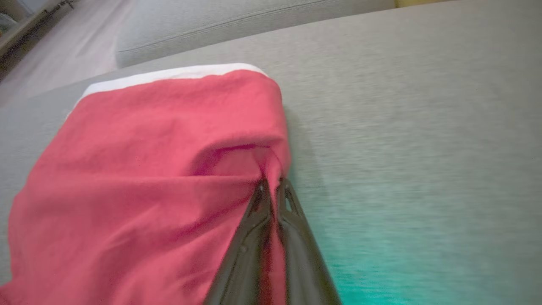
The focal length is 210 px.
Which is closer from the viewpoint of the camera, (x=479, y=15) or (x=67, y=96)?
(x=479, y=15)

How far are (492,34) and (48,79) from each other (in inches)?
86.18

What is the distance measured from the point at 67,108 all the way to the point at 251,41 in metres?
0.237

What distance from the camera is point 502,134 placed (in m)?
0.099

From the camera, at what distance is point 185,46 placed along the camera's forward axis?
0.372 meters

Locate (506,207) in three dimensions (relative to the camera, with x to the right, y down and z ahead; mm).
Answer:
(97, 15, 82)

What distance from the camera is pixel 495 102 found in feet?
0.355

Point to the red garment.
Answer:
[148,182]

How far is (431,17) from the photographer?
0.170 metres

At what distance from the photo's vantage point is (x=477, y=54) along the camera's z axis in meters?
0.130

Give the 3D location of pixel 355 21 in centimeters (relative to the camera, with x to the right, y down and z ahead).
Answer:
(7.8, -13.9, 19.1)

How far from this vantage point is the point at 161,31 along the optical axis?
38.0cm

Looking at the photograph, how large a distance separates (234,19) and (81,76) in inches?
57.28

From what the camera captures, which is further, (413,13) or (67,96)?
(67,96)

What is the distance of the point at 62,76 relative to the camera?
1336 millimetres

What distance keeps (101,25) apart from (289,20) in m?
2.211

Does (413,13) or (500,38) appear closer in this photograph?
(500,38)

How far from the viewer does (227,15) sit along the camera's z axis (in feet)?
1.156
